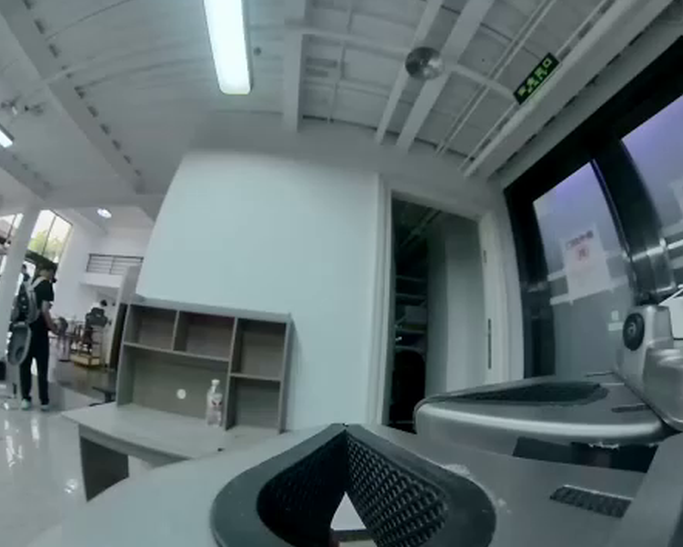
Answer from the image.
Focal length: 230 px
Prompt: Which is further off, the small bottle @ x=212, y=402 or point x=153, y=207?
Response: Point x=153, y=207.

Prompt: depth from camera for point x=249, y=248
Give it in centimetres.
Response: 128.0 centimetres.

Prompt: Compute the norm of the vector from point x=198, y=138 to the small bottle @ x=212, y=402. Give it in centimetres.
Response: 181.0 centimetres.

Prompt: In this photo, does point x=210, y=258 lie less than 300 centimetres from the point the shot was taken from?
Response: Yep.

